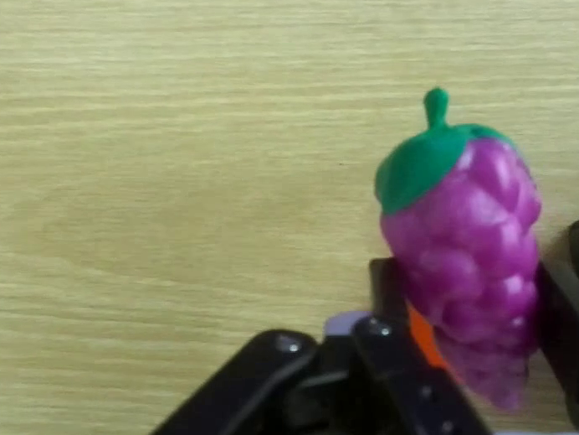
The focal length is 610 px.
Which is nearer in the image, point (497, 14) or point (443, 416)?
point (443, 416)

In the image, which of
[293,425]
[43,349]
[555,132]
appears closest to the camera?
[293,425]

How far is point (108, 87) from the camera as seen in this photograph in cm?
28.6

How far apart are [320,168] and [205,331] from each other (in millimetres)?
85

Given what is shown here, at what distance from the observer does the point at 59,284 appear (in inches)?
10.97

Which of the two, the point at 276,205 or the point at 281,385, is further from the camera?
the point at 276,205

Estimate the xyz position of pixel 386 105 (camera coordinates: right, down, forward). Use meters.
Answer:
(0.043, -0.049, 0.267)

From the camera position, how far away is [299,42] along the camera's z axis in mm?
276

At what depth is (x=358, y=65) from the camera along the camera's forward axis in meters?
0.27

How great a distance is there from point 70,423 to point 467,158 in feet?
0.68

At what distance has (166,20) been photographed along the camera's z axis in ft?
0.94

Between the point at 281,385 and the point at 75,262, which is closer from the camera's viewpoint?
the point at 281,385

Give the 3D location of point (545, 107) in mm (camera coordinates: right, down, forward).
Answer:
(111, -48, 257)

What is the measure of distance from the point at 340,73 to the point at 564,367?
0.560ft

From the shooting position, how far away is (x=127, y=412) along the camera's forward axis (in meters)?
0.27

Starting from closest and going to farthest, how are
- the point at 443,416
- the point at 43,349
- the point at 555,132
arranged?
the point at 443,416 → the point at 555,132 → the point at 43,349

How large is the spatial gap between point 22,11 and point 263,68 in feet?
0.37

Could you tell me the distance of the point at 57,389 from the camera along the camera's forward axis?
0.896 ft

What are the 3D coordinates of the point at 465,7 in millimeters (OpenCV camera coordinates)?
(78, -93, 266)

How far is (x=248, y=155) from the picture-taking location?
0.898 feet

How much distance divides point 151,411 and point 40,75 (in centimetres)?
15.6

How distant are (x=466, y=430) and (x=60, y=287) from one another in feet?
0.75

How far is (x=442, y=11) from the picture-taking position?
267mm
